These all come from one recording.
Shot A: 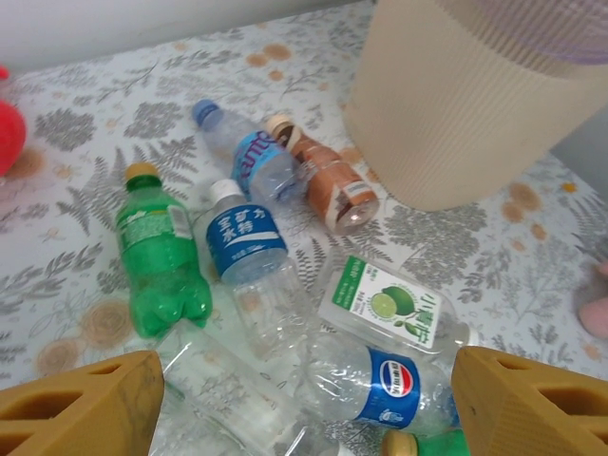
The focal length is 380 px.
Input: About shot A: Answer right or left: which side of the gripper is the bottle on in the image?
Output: Left.
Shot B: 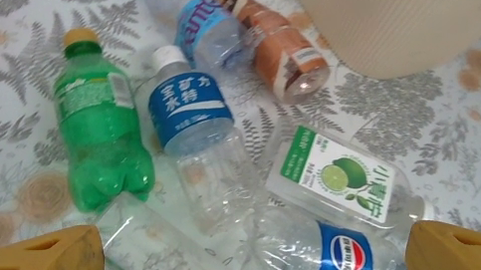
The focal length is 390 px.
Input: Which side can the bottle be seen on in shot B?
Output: Left.
